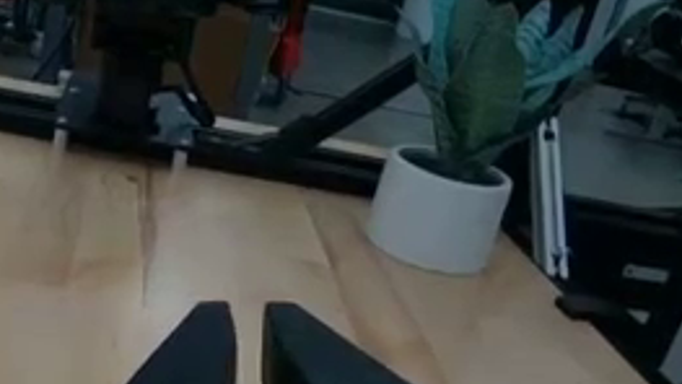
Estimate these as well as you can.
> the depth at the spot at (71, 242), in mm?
around 547 millimetres
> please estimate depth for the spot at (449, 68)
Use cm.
around 64.0 centimetres
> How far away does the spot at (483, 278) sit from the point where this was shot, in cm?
around 70.1 centimetres
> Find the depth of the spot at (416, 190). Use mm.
around 672 millimetres
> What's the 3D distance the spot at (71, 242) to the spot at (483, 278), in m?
around 0.332 metres
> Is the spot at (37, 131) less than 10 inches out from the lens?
nope
